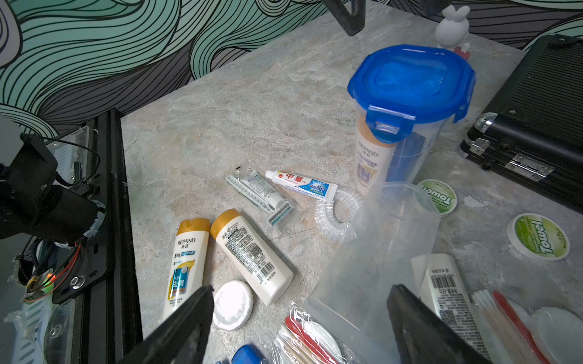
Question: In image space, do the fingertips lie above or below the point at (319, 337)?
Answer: above

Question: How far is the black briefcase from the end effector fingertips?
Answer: 11 inches

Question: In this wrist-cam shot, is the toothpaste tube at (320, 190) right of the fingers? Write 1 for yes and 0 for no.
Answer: 1

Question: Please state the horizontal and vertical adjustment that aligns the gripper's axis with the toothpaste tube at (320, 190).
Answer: right 1 inch and down 2 inches

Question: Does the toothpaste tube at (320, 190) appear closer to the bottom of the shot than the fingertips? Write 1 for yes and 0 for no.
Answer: 0

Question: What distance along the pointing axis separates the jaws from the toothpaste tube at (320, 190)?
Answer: 7 inches

